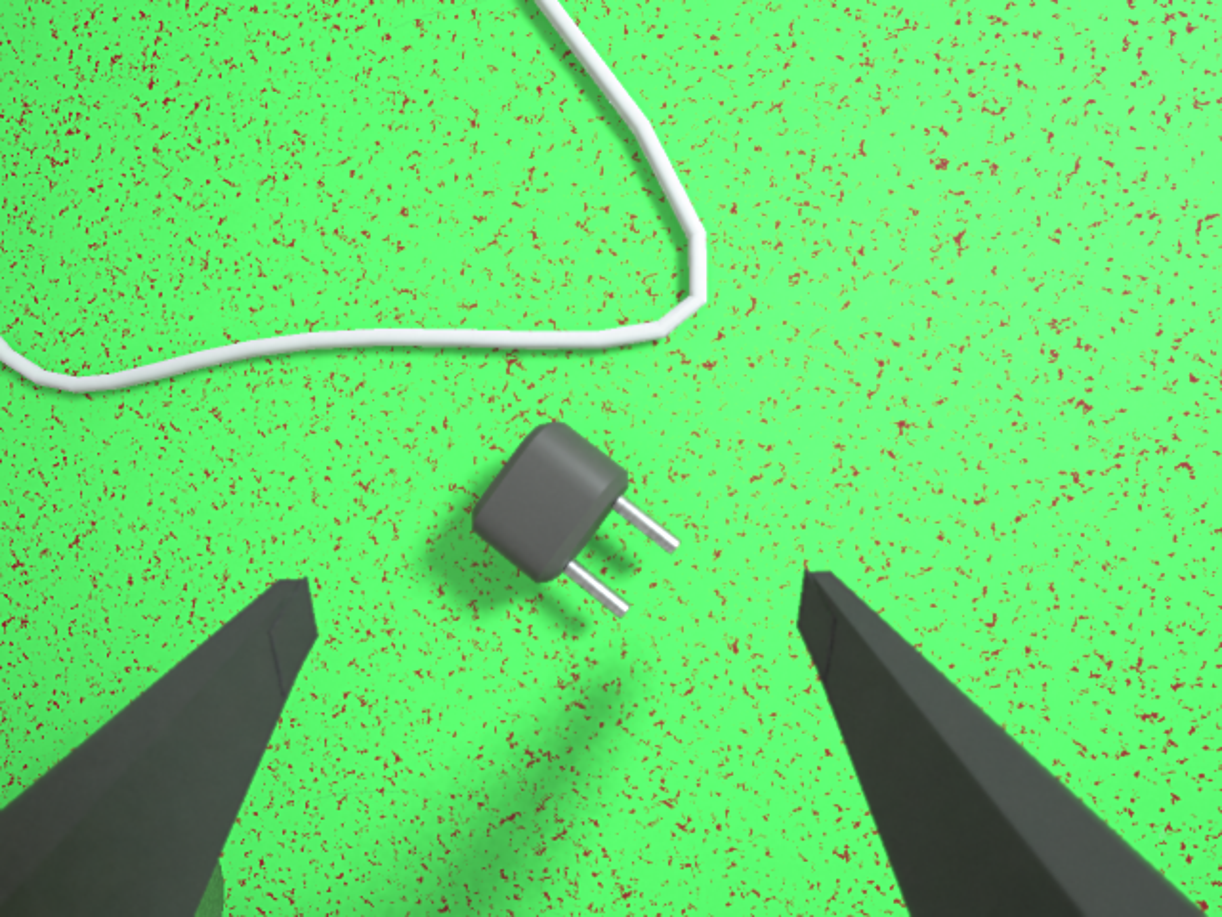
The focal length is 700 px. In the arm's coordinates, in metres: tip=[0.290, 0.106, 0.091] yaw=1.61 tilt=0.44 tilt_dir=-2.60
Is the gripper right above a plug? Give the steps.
Plug: pixel (560, 509)
Going straight down, the gripper lands at: (609, 557)
Gap right in the picture ~ -0.005 m
Gap up in the picture ~ 0.014 m
Picture right, in the arm's axes = (cos(yaw), sin(yaw)) = (cos(1.61), sin(1.61)) = (-0.039, 0.999)
Picture up, in the arm's axes = (-sin(yaw), cos(yaw)) = (-0.999, -0.039)
Move = gap right * picture right + gap up * picture up = -0.005 * (-0.039, 0.999) + 0.014 * (-0.999, -0.039) = (-0.014, -0.006) m
New position = tip + move = (0.290, 0.106) + (-0.014, -0.006) = (0.276, 0.100) m
Length of the move = sqrt((-0.014)**2 + (-0.006)**2) = 0.015 m
Lined up (within 0.02 m)? 0.015 < 0.02, so yes
